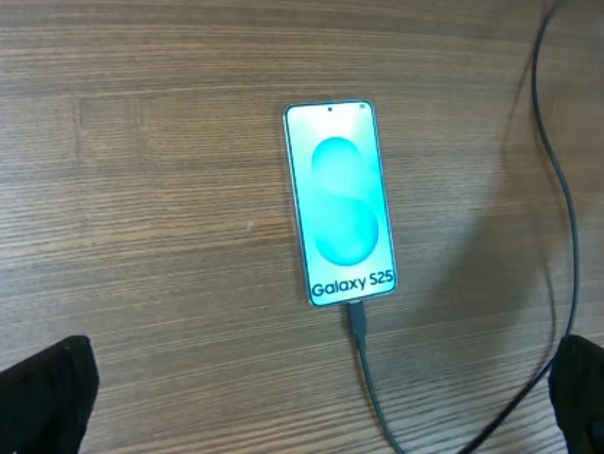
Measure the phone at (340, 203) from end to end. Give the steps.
True span ≈ 14.5 cm
Endpoints: (326, 103), (354, 299)
Apparent span = sqrt((354 - 326)^2 + (299 - 103)^2) = 198 px
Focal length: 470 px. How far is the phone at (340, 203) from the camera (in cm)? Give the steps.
Distance from the camera = focal length * true span / apparent span = 470 * 14.5 / 198 = 34.4 cm
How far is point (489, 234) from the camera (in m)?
0.40
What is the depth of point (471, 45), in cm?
40.1
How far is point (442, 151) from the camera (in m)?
0.39
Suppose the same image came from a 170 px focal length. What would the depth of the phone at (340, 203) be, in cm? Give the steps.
Distance from the camera = focal length * true span / apparent span = 170 * 14.5 / 198 = 12.4 cm
